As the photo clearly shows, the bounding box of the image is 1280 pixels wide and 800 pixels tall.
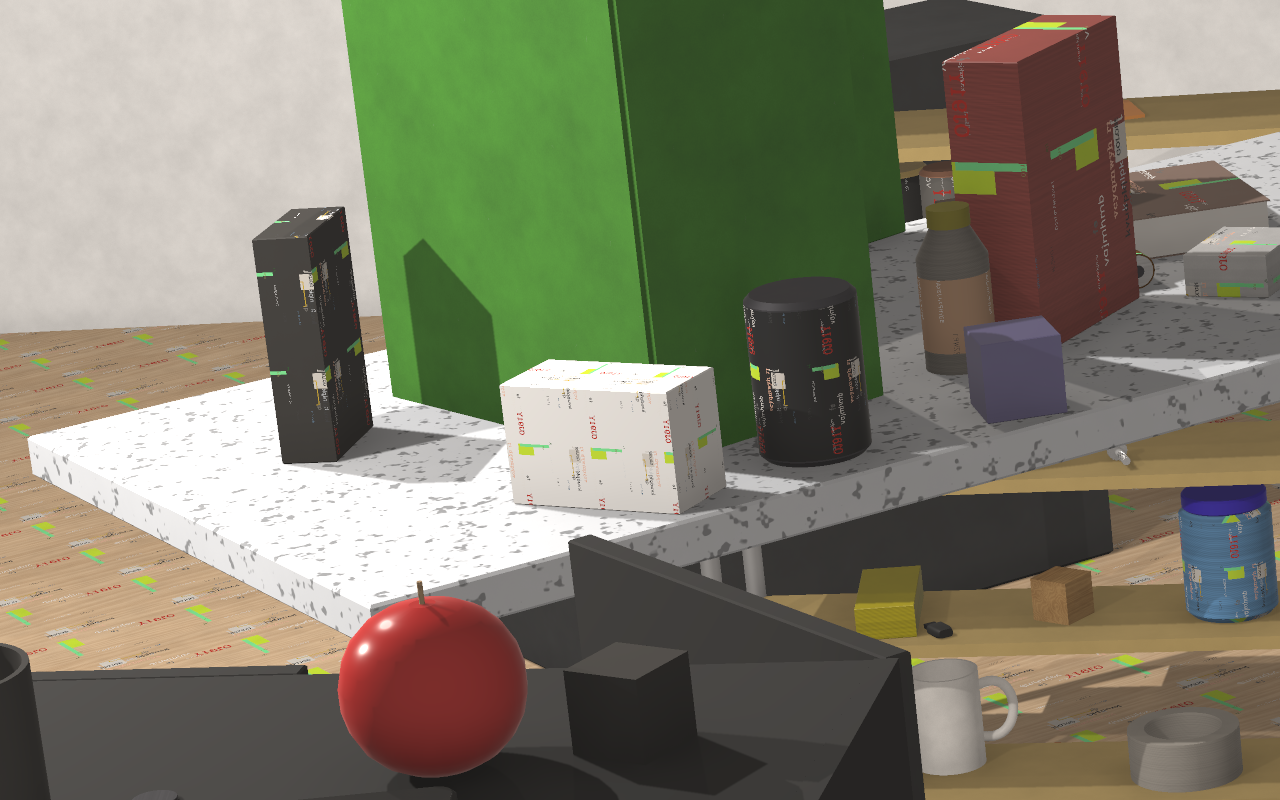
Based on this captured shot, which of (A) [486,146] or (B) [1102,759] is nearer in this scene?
(A) [486,146]

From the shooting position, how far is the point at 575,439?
2.93 meters

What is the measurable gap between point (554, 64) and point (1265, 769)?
170.5 centimetres

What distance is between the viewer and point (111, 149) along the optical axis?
671.4cm

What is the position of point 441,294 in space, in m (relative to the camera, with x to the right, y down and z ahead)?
(-0.137, -0.073, 3.178)

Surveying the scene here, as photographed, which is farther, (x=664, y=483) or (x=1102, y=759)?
(x=1102, y=759)

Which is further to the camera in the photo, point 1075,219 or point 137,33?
point 137,33

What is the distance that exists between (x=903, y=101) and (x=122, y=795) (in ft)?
9.89

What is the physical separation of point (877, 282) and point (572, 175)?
1.535 ft

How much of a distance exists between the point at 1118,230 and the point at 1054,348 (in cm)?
26.7

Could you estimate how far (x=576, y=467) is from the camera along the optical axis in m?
2.93

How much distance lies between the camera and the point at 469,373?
3174mm

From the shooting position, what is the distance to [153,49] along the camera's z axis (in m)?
6.65

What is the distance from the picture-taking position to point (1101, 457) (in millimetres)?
4397

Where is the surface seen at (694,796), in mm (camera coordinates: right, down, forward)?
(23, 169, 1958)

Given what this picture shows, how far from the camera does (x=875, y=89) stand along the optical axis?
138.54 inches

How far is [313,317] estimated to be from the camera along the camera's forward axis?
308.5 centimetres
